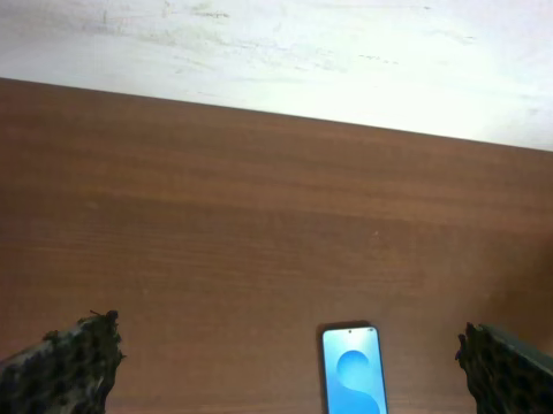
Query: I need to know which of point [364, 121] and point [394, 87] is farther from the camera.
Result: point [364, 121]
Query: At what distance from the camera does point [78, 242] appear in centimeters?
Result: 47.0
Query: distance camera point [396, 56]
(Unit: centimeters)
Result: 42.9
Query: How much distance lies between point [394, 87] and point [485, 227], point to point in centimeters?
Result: 26.2
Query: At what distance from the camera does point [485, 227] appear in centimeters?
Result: 55.7
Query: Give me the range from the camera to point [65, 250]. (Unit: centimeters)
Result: 46.5
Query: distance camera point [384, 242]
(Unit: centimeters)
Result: 52.6
